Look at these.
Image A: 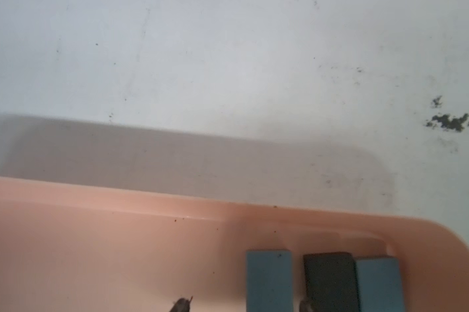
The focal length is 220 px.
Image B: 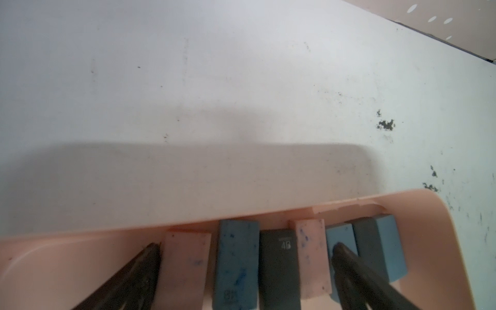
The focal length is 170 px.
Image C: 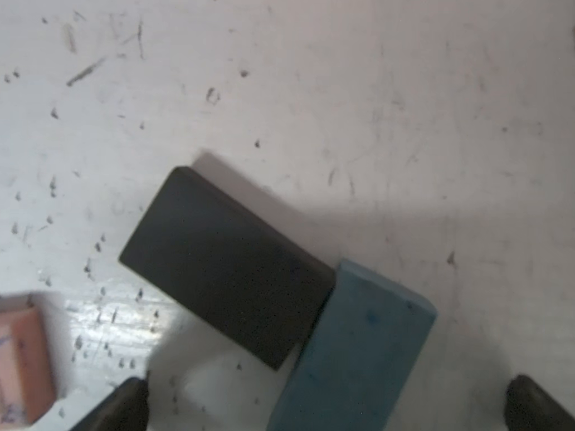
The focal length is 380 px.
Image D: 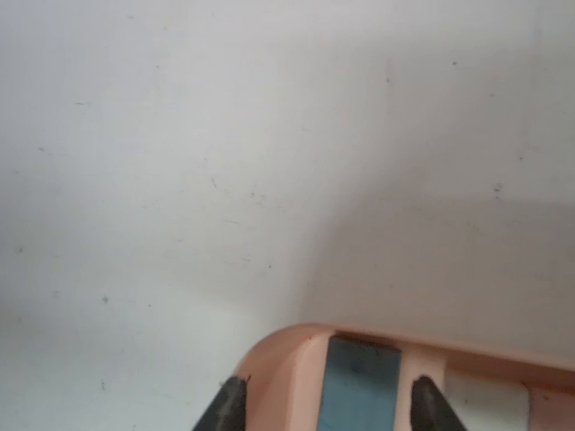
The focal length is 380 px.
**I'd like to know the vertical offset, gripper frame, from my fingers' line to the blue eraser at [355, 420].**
1.2 inches down in the tool frame.

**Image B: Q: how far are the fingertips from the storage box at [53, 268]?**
The gap is 3.7 inches.

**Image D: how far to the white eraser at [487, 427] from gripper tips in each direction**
Head 1.9 inches right, 1.0 inches down and 0.4 inches forward.

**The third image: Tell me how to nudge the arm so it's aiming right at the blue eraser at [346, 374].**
0.2 inches right and 0.4 inches up, then it's aligned.

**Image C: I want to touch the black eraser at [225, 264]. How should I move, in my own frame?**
1.0 inches left, 1.3 inches up and 0.3 inches forward.

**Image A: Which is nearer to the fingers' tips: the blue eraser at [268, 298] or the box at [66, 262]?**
My pick is the blue eraser.

